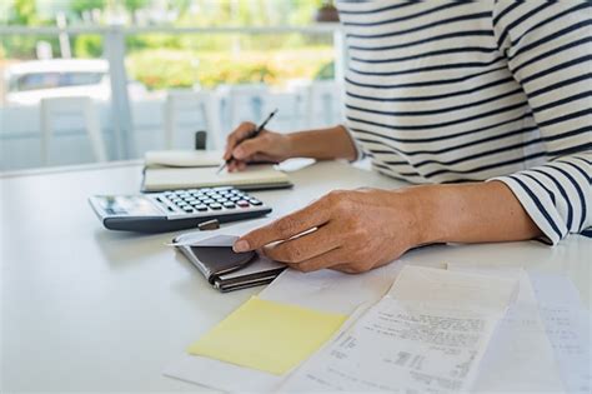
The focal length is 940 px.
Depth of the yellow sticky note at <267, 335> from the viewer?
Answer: Approx. 0.684 m.
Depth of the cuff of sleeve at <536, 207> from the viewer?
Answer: Approx. 0.830 m.
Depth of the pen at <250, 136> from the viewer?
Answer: Approx. 1.173 m.
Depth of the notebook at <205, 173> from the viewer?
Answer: Approx. 1.099 m.
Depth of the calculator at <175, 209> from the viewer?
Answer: Approx. 0.908 m.
